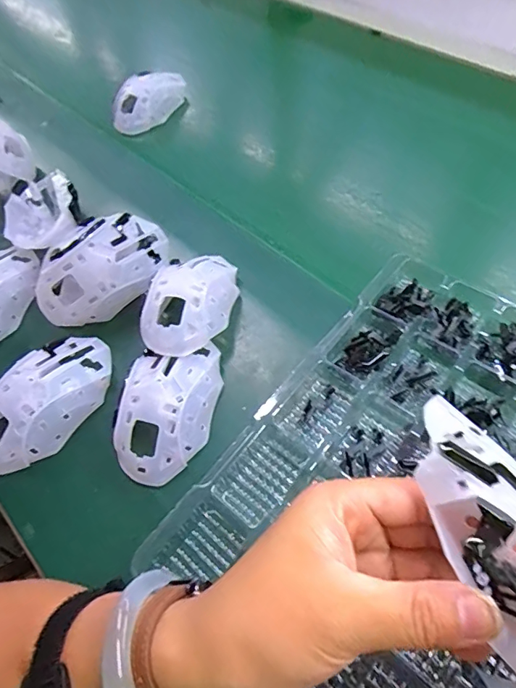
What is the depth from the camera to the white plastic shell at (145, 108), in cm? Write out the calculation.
Edge pixels: (112, 102), (185, 102)
Real size across the view ≈ 9.2 cm
Size in the image = 185 - 112 = 73 px
Focal length ≈ 460 px
Depth = focal length × real size / size in the image = 460 × 9.2 / 73 = 58.0 cm
